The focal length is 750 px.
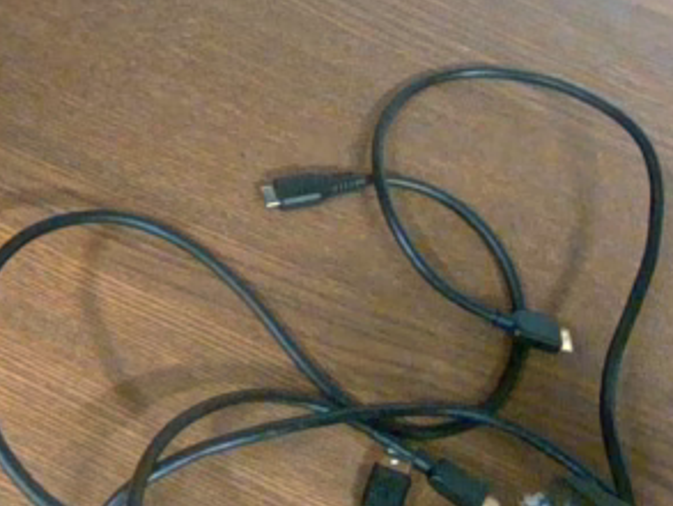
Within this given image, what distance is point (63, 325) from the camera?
0.955 feet

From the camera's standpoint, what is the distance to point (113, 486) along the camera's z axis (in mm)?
275

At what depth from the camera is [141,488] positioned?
27.5 cm

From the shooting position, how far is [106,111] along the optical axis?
334 millimetres

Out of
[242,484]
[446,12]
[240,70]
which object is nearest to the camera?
[242,484]

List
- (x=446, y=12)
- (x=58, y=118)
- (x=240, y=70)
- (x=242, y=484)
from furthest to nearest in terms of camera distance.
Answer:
1. (x=446, y=12)
2. (x=240, y=70)
3. (x=58, y=118)
4. (x=242, y=484)

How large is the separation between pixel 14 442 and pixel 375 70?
0.815 ft

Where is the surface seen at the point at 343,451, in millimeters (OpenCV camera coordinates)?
(2, 80, 308)

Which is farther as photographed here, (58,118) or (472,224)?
(472,224)

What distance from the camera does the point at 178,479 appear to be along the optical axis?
28.4 centimetres

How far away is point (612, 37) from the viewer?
1.464ft

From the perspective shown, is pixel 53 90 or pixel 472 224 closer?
pixel 53 90

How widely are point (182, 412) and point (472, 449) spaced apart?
122mm

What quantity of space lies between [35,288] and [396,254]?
16.1 cm

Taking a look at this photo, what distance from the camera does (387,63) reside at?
39.3 centimetres

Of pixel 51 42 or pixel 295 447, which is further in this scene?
pixel 51 42

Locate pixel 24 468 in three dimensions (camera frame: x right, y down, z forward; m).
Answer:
(-0.117, 0.082, 0.267)

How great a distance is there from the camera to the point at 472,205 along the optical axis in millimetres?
374

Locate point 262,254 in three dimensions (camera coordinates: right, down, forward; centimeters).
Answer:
(-3.3, 0.1, 33.1)

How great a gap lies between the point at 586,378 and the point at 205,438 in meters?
0.17

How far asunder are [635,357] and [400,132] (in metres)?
0.15

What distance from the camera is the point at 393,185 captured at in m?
0.36

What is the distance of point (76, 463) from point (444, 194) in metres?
0.21
